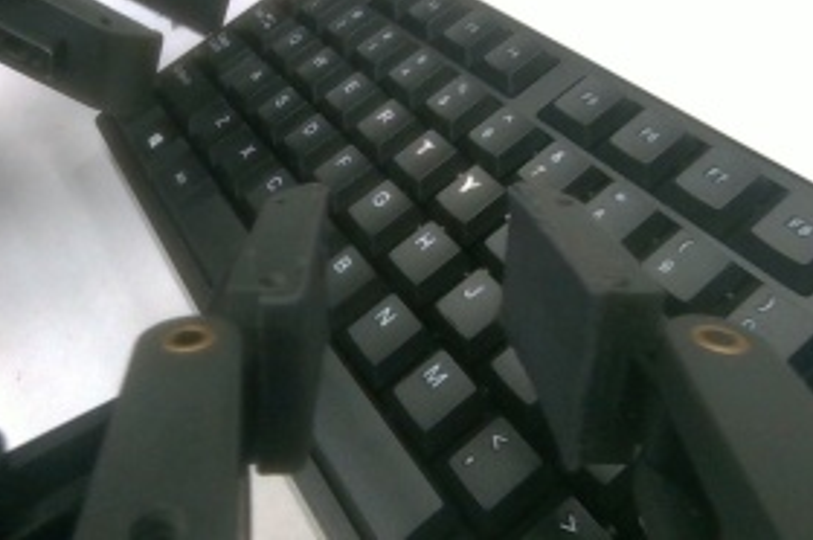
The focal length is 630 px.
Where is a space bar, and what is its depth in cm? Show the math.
Location: (387, 495)
Endpoints: (333, 481), (394, 437)
Apparent size = √((394 − 333)² + (481 − 437)²) = 75 px
Real size ≈ 1.6 cm
Depth = focal length × real size ÷ apparent size = 630 × 1.6 ÷ 75 = 13.4 cm
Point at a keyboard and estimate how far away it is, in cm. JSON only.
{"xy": [373, 88], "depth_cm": 19.4}
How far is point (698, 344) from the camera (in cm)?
6.8
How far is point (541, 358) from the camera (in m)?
0.088
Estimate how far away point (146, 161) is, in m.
0.209
